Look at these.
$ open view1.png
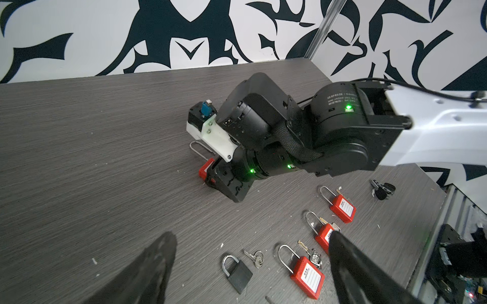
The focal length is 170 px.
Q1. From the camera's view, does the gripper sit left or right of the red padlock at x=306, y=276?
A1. Left.

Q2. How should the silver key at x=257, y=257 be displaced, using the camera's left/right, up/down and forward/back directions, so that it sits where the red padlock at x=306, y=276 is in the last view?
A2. Right: 8.3 centimeters, then down: 2.4 centimeters, then back: 1.0 centimeters.

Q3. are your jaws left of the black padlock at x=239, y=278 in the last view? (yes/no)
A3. No.

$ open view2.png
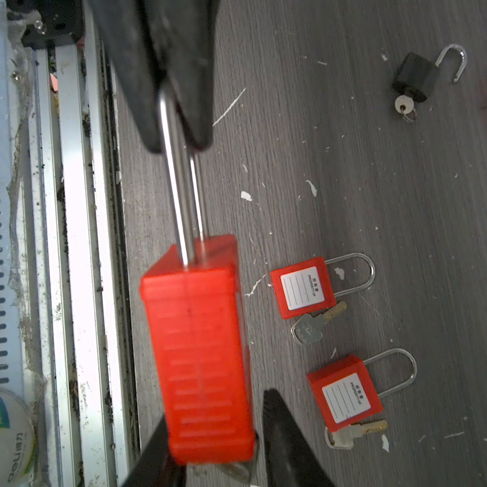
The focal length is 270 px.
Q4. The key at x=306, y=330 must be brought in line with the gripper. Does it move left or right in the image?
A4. Left.

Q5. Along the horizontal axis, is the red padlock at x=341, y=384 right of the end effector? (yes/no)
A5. Yes.

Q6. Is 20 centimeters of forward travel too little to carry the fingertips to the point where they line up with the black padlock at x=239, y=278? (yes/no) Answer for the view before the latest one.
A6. No.

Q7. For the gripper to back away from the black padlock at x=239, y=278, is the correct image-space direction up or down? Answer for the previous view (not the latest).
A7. Up.

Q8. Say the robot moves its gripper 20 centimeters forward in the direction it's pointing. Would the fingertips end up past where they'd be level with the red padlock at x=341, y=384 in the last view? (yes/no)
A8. Yes.

